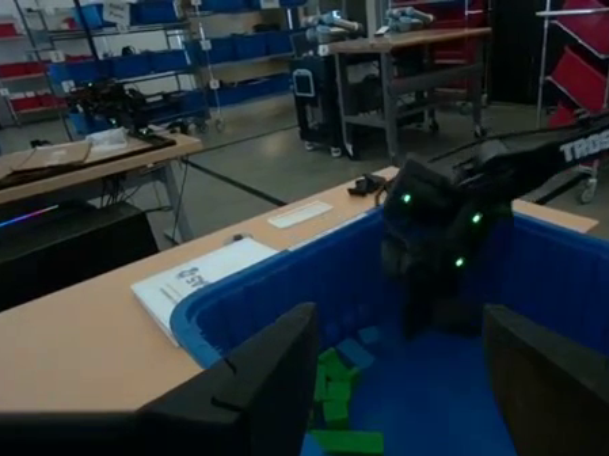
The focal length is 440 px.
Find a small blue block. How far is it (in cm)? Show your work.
Position in the image: (349, 346)
Opposite edges: (341, 341), (369, 365)
Apparent span = √((369 - 341)² + (365 - 341)²) = 37 px
Physical span ≈ 5.6 cm
Depth = focal length × physical span / apparent span = 440 × 5.6 / 37 = 66.6 cm
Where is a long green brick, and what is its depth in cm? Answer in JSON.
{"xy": [342, 443], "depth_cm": 49.0}
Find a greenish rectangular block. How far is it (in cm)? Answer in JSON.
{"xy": [337, 413], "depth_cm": 52.6}
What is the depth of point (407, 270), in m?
0.502
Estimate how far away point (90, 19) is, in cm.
485.0
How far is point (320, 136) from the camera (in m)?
4.184
